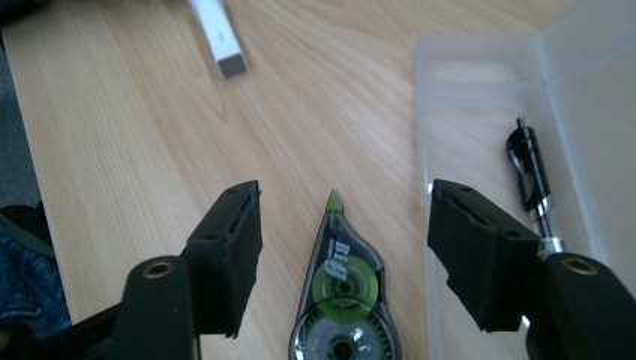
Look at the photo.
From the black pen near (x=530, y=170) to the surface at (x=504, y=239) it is 135 mm.
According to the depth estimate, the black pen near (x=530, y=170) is 176 mm from the camera.
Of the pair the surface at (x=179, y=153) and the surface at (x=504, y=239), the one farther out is the surface at (x=179, y=153).
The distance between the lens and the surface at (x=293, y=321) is 161 mm.
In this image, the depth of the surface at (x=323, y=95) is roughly 223 mm.
